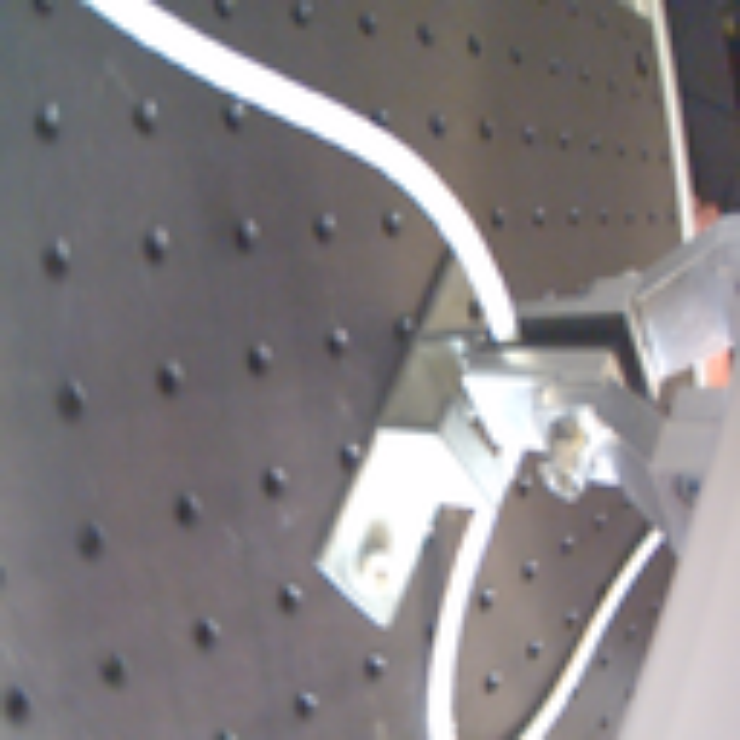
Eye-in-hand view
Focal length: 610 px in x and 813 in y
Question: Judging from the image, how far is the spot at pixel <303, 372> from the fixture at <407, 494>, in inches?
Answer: Approximately 1.7in

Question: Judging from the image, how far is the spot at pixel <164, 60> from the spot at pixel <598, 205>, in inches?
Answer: Approximately 7.5in

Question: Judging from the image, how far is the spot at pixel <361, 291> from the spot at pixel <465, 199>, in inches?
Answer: Approximately 2.0in

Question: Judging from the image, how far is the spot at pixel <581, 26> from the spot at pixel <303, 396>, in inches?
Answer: Approximately 7.6in

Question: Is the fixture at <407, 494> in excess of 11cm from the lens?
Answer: Yes

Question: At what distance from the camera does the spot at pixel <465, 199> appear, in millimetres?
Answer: Approximately 203mm

